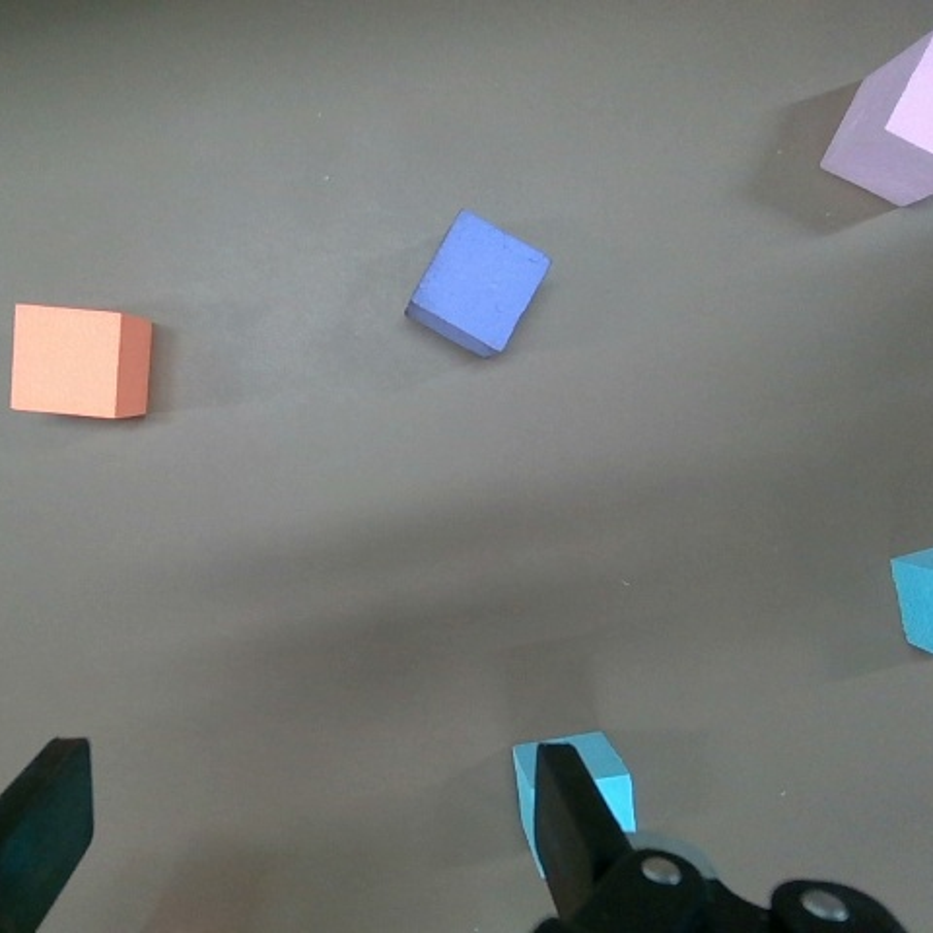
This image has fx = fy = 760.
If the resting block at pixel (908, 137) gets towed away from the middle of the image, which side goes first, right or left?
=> right
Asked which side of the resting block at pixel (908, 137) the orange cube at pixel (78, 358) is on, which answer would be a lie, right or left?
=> right
